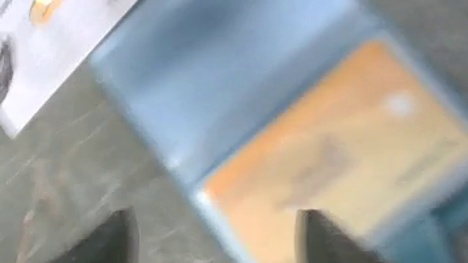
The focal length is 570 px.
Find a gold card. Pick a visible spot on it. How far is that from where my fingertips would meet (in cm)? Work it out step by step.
Where the fingertips would meet: pixel (215, 221), depth ≈ 15.0 cm
Gold card: pixel (366, 145), depth ≈ 20.0 cm
Forward = object depth − fingertip depth = 20.0 − 15.0 = 5.0 cm
Right of the fingertips ≈ 5.2 cm
Down from the fingertips ≈ -2.1 cm
Straight-line distance = √(forward² + right² + down²) = √(5.0² + 5.2² + (-2.1)²) = 7.5 cm
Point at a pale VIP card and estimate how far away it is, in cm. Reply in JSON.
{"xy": [25, 23], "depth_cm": 17.6}
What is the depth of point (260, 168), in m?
0.214
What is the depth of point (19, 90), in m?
0.184
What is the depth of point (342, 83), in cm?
20.7
